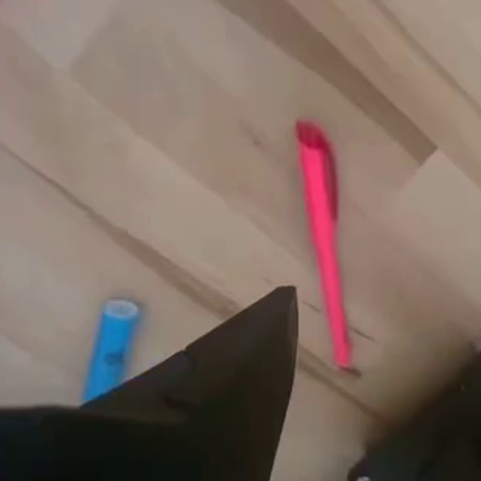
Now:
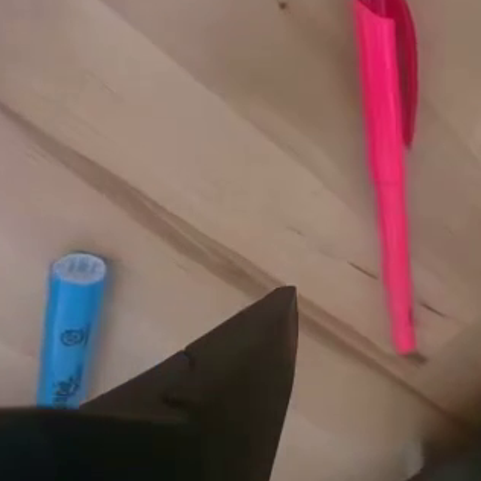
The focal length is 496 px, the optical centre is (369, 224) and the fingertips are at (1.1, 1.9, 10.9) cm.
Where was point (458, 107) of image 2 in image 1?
[365, 197]
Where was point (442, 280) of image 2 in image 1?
[367, 312]
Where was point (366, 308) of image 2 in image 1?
[316, 334]
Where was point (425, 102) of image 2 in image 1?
[344, 196]
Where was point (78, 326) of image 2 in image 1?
[116, 350]
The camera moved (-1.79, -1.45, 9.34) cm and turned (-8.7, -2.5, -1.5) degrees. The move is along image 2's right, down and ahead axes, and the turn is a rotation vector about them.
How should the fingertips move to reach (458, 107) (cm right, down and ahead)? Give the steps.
Same point in image 1: (365, 197)
Lens distortion: small
With the camera's turn undone = (365, 197) rotated by (8.7, 2.5, 1.5) degrees = (389, 120)
Parallax in x = 389 - 458 = -69 px
Pixels from centre = 389 - 369 = 20 px
Depth = (focal length * move right - pixels from centre * move ahead) / parallax = (496 * (-1.79) - 20 * 9.34) / (-69) = (-887.84 - 186.8) / (-69) = -1074.64 / (-69) = 15.6 cm
Right of the camera = (x - centre x) * depth / focal length = (458 - 369) * 15.6 / 496 = 2.8 cm
Down from the camera = (y - centre y) * depth / focal length = (107 - 224) * 15.6 / 496 = -3.7 cm
From the fingertips = (right, down, depth) - fingertips = (2.8, -3.7, 15.6) - (1.1, 1.9, 10.9) = (1.7, -5.6, 4.7) cm
Would the fingertips close on that exact spot? no
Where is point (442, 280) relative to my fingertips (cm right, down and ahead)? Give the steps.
Same point in image 1: (367, 312)
Lens distortion: small
With the camera's turn undone = (367, 312) rotated by (8.7, 2.5, 1.5) degrees = (387, 236)
Parallax in x = 387 - 442 = -55 px
Pixels from centre = 387 - 369 = 18 px
Depth = (focal length * move right - pixels from centre * move ahead) / parallax = (496 * (-1.79) - 18 * 9.34) / (-55) = (-887.84 - 168.12) / (-55) = -1055.96 / (-55) = 19.2 cm
Right of the camera = (x - centre x) * depth / focal length = (442 - 369) * 19.2 / 496 = 2.8 cm
Down from the camera = (y - centre y) * depth / focal length = (280 - 224) * 19.2 / 496 = 2.2 cm
From the fingertips = (right, down, depth) - fingertips = (2.8, 2.2, 19.2) - (1.1, 1.9, 10.9) = (1.7, 0.3, 8.3) cm
Would the fingertips close on that exact spot? no
